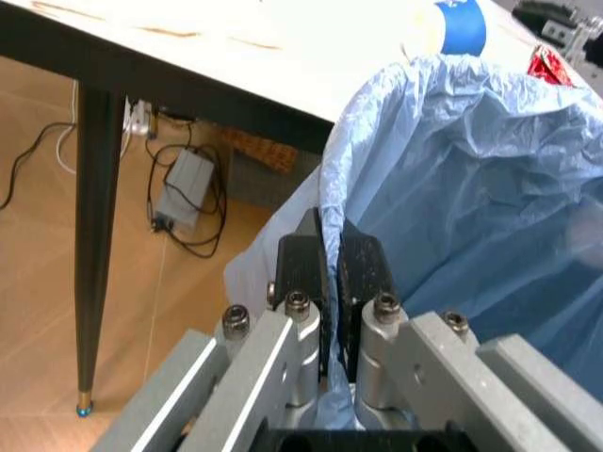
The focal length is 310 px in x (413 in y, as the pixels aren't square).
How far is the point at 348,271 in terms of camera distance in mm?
102

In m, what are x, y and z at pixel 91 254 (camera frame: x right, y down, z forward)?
(-0.321, 0.030, 0.463)

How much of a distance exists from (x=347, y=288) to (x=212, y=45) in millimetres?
258

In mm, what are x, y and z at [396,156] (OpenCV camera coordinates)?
(55, -31, 176)

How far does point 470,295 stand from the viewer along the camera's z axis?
228 mm

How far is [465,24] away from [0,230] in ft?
3.904

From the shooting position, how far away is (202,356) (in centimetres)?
7.7

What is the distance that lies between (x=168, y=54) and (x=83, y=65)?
0.240 feet

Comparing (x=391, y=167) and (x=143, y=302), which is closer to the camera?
(x=391, y=167)

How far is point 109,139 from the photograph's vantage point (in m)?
0.372

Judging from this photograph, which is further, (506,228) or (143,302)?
(143,302)

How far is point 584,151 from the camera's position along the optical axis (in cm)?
17.6

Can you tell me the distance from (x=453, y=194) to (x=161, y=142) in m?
1.245

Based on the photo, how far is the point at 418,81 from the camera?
0.158m

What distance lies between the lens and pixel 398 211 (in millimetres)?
211

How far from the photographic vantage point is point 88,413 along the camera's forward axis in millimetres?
744

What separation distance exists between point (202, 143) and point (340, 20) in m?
1.018

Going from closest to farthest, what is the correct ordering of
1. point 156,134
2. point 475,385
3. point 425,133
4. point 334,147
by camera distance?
point 475,385 → point 334,147 → point 425,133 → point 156,134

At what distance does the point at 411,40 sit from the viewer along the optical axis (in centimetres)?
44.9

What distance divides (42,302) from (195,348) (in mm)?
1007

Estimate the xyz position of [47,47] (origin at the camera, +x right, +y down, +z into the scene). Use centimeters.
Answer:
(-20.9, -11.2, 24.7)

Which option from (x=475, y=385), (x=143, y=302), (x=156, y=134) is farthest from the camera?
(x=156, y=134)

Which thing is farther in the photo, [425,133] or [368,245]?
[425,133]
